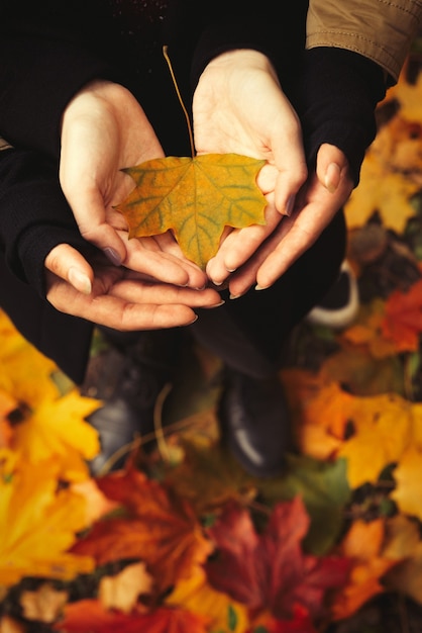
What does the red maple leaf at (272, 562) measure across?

12.9 cm

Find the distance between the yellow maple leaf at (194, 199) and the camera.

73.4 cm

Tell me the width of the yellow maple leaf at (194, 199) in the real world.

11.1 cm

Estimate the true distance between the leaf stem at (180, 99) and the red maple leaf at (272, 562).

43.3 cm

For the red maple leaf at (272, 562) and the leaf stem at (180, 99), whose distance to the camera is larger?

the red maple leaf

